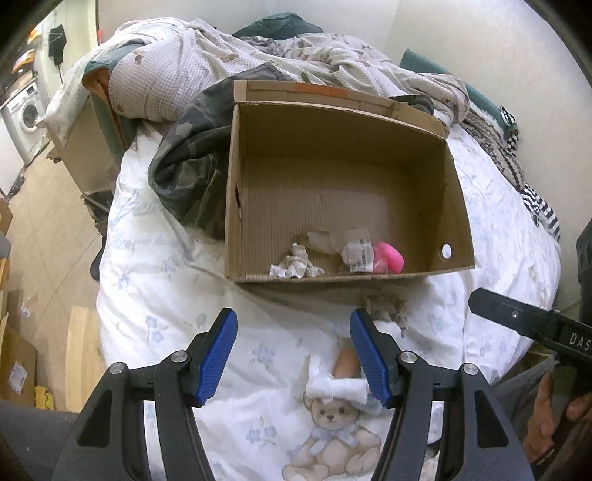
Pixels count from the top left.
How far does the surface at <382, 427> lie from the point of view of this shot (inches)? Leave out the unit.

7.3

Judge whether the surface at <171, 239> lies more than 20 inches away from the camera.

Nope

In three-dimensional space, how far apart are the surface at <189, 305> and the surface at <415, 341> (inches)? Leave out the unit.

10.9

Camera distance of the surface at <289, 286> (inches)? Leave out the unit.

10.1

